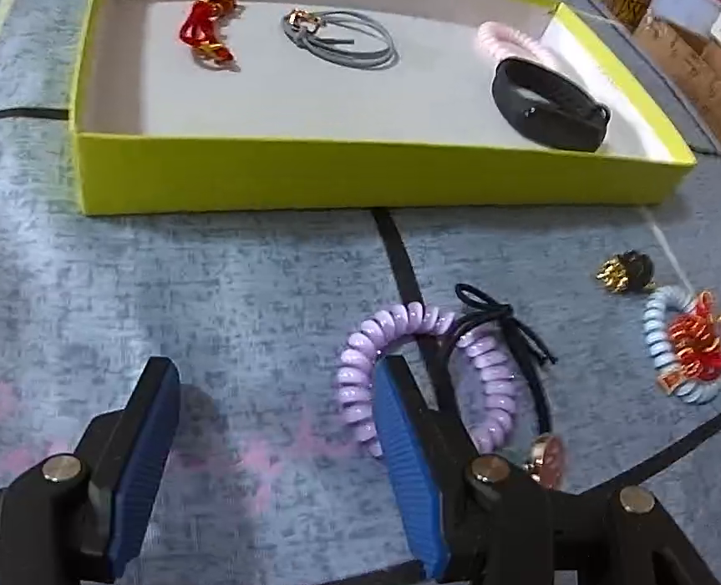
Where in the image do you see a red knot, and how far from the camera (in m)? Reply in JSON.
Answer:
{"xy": [687, 344], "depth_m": 0.175}

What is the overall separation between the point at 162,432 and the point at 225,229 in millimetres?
72

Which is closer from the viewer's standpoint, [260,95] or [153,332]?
[153,332]

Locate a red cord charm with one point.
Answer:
(210, 31)

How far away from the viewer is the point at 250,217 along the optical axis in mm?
157

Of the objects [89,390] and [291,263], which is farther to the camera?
[291,263]

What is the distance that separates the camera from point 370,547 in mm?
116

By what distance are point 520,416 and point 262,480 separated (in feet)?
0.260

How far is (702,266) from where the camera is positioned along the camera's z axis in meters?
0.228

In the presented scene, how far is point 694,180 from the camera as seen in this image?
0.273 m

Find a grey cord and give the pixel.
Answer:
(340, 39)

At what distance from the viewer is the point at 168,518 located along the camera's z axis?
10.6cm

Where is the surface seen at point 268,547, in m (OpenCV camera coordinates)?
(-0.019, 0.061, 0.110)

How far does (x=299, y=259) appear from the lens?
0.154 metres

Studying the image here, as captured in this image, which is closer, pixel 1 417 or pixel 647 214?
pixel 1 417

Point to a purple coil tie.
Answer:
[419, 373]

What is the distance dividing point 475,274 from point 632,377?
7.6cm

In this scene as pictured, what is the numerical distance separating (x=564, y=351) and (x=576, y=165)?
0.070m

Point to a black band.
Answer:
(549, 102)

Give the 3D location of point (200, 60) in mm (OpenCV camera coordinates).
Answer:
(-64, -96, 190)

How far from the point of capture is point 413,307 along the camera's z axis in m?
0.152

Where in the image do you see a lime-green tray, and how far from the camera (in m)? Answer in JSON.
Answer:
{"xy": [365, 173], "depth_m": 0.155}

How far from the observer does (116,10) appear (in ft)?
0.623
